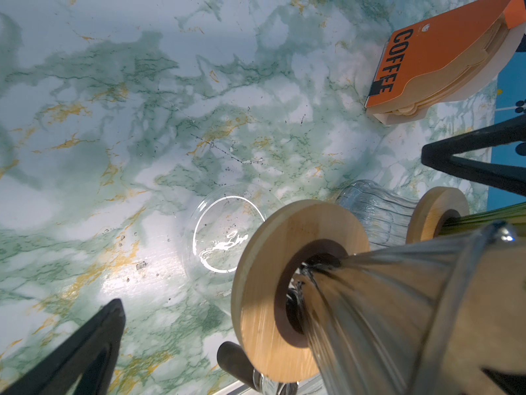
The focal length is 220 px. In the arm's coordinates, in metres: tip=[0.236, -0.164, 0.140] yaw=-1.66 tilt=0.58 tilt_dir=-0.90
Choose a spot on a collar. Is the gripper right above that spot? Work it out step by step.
Collar: pixel (263, 290)
Where the gripper would land: (169, 229)
Offset right in the image ≈ 0.025 m
Offset up in the image ≈ -0.004 m
Image right, in the arm's axes = (cos(yaw), sin(yaw)) = (cos(-1.66), sin(-1.66)) = (-0.089, -0.996)
Image up, in the arm's axes = (-sin(yaw), cos(yaw)) = (0.996, -0.089)
Move = offset right · image right + offset up · image up = 0.025 · (-0.089, -0.996) + (-0.004) · (0.996, -0.089) = (-0.006, -0.025) m
Goal = tip + move = (0.236, -0.164) + (-0.006, -0.025) = (0.230, -0.189) m
Distance to move = √((-0.006)² + (-0.025)²) = 0.026 m
Lined up (within 0.02 m)? 0.026 ≥ 0.02, so no
